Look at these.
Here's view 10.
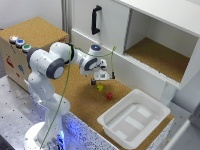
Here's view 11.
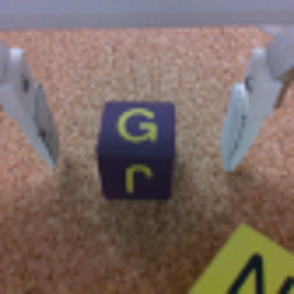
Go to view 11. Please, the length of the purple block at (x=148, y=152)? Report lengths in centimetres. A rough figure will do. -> In real life, the purple block at (x=148, y=152) is about 4 centimeters long.
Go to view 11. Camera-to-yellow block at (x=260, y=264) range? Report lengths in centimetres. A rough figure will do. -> Looking through the camera, the yellow block at (x=260, y=264) is about 12 centimeters away.
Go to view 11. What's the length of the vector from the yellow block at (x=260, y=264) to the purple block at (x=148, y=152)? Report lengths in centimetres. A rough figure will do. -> Going straight from the yellow block at (x=260, y=264) to the purple block at (x=148, y=152) covers 6 centimeters.
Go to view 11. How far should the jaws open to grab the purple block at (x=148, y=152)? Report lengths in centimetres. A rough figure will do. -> The width of the purple block at (x=148, y=152) is 3 centimeters.
